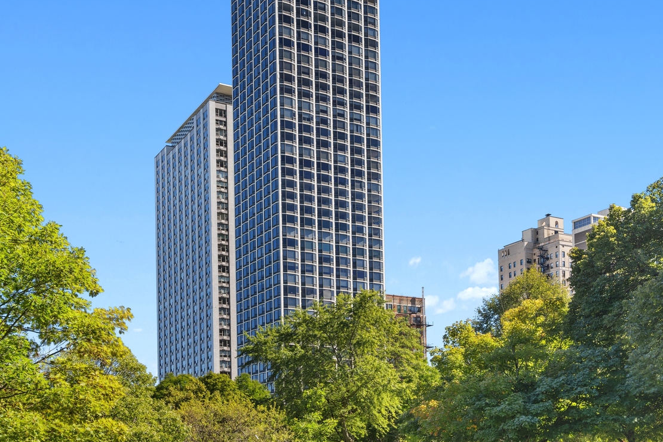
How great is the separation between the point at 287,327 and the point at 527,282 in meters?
26.2

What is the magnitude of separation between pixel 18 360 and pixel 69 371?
3610mm

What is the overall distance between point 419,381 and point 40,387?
4054cm

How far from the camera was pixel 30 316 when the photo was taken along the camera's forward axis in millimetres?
22328

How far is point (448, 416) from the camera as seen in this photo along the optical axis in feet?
131

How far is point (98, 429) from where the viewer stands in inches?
920

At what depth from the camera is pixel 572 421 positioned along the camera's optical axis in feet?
124

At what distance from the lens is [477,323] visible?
231 ft

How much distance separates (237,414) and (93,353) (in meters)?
36.2

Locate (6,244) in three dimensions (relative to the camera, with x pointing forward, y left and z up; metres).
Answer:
(21.63, 9.10, -0.66)

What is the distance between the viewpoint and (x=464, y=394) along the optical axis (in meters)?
38.6

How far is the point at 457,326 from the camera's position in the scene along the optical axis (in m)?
50.4

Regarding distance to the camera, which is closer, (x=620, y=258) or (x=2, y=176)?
(x=2, y=176)

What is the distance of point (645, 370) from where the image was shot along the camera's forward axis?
33246 mm

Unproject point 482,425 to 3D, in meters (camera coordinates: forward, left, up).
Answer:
(37.62, -7.36, -9.97)

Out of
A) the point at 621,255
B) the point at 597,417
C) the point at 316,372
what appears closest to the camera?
the point at 597,417

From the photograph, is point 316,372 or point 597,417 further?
point 316,372

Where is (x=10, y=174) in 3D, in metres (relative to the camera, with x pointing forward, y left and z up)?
(24.16, 10.05, 1.45)

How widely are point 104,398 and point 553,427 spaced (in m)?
22.7

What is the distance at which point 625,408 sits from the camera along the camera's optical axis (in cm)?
3780

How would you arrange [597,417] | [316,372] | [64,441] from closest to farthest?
[64,441] → [597,417] → [316,372]

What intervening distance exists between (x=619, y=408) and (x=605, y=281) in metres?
7.85

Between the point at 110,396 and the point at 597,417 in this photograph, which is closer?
the point at 110,396
